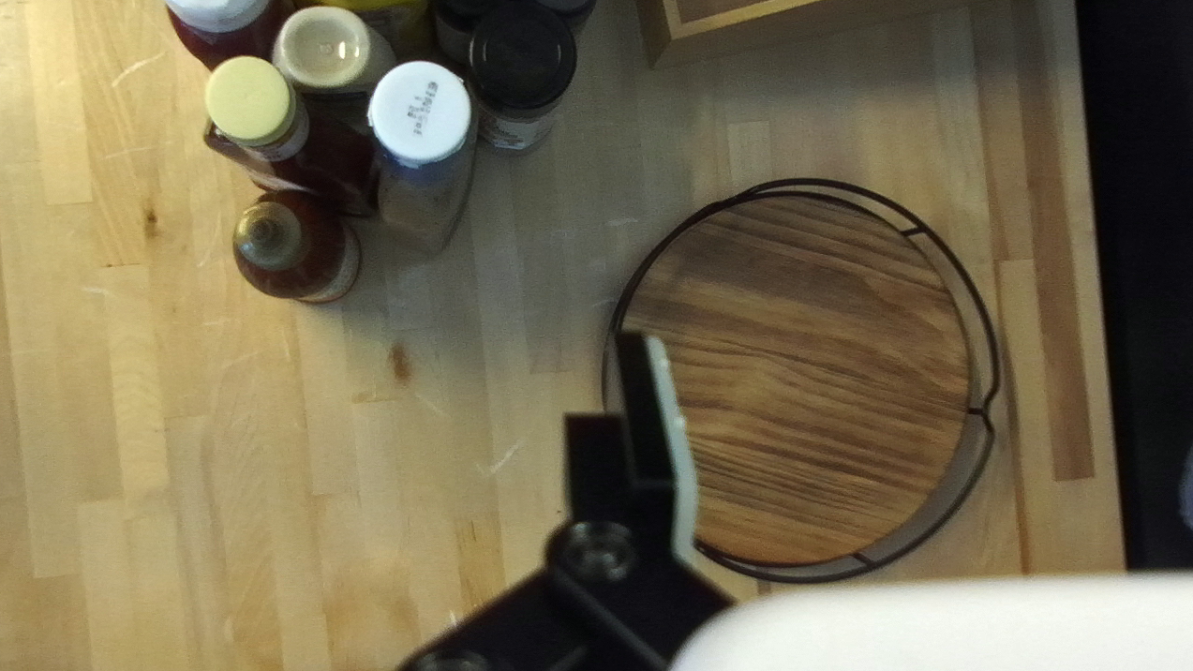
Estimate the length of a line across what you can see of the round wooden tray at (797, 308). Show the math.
True size ≈ 22.9 cm
Edge pixels: (746, 198), (872, 545)
Size in the image = √((872 − 746)² + (545 − 198)²) = 369 px
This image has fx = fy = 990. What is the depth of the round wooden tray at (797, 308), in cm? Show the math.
Depth = focal length × true size / size in the image = 990 × 22.9 / 369 = 61.4 cm
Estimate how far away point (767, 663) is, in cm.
7.5
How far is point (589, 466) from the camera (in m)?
0.13
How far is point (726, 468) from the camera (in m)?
0.60
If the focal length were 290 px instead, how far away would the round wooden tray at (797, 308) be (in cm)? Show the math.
Depth = focal length × true size / size in the image = 290 × 22.9 / 369 = 18.0 cm
